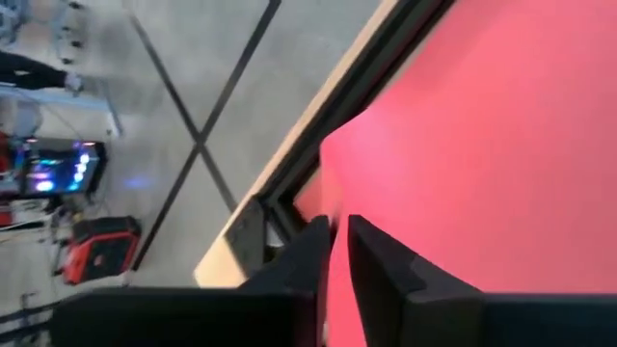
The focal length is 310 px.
Q1. distance camera point column 491, row 100
A1. 16.8 cm

Q2. distance camera point column 20, row 192
A2. 253.2 cm

Q3. distance camera point column 590, row 292
A3. 14.3 cm

Q4. distance camera point column 167, row 231
A4. 200.4 cm

Q5. distance camera point column 246, row 129
A5. 147.6 cm

